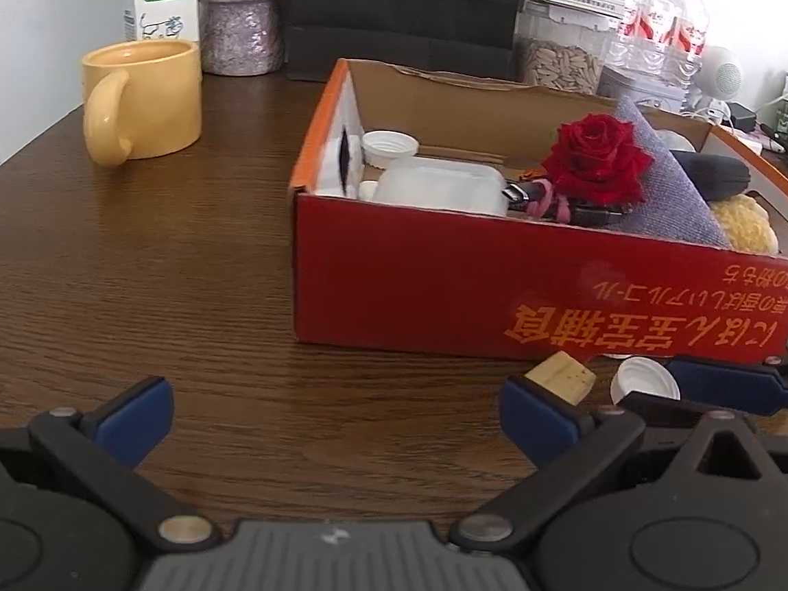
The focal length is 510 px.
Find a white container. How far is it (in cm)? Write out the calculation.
Position in the image: (440, 186)
Edges: (379, 178), (504, 190)
Size in the image = sqrt((504 - 379)^2 + (190 - 178)^2) = 126 px
Actual size ≈ 5.9 cm
Depth = focal length * actual size / size in the image = 510 * 5.9 / 126 = 23.9 cm
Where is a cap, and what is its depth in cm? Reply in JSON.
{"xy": [647, 378], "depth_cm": 16.9}
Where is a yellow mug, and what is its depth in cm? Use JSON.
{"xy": [142, 102], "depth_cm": 33.7}
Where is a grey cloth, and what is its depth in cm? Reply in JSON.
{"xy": [666, 195], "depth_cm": 22.6}
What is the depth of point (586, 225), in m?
0.25
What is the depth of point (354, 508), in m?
0.15
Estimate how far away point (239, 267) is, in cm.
25.8
